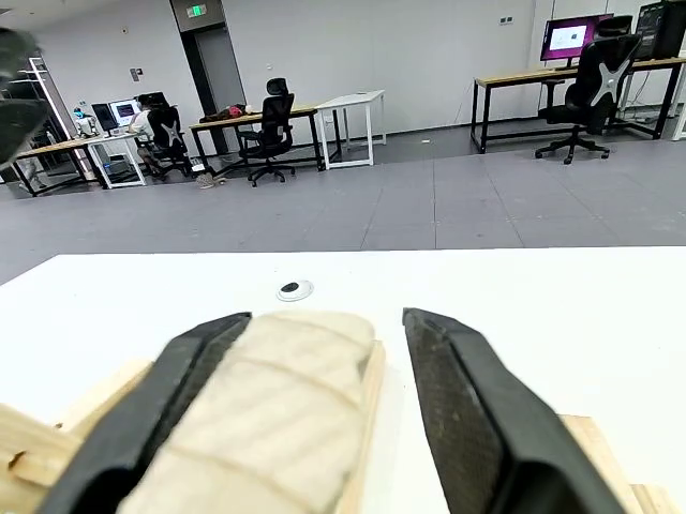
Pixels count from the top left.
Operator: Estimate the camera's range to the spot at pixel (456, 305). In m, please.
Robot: ~0.379 m.
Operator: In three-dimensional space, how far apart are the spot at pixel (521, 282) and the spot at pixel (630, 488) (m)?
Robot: ~0.240 m.
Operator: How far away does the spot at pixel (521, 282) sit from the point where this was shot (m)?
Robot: ~0.393 m.
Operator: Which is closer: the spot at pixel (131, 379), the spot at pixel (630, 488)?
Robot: The spot at pixel (630, 488).
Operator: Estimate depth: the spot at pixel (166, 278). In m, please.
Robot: ~0.549 m.
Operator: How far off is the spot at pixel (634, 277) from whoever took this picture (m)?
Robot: ~0.370 m.
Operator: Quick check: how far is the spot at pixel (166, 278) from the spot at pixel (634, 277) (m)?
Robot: ~0.651 m.
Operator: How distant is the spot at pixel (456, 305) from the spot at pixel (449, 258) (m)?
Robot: ~0.102 m.
